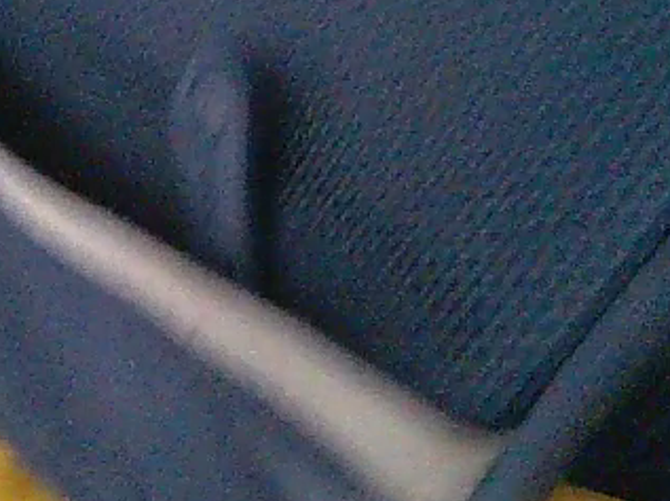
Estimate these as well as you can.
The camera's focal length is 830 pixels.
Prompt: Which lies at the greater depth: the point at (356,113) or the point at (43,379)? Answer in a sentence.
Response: Between the point at (356,113) and the point at (43,379), the more distant from the lens is the point at (43,379).

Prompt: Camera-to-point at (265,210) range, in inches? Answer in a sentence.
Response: By my estimate, the point at (265,210) is 3.7 inches from the camera.

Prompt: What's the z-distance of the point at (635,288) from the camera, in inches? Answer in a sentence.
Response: In camera coordinates, the point at (635,288) has a depth of 2.8 inches.

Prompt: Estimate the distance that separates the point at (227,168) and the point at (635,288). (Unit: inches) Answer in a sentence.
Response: The real-world distance between the point at (227,168) and the point at (635,288) is approximately 1.8 inches.

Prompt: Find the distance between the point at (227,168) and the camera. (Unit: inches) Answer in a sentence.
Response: The distance between the camera and the point at (227,168) comes out to 3.8 inches.

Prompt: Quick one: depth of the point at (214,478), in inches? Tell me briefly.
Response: The point at (214,478) is at a depth of 3.8 inches.

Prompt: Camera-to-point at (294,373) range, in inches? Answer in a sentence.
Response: By my estimate, the point at (294,373) is 3.4 inches from the camera.

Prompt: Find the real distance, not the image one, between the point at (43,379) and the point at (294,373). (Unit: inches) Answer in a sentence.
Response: Between the point at (43,379) and the point at (294,373), the distance is 2.1 inches.

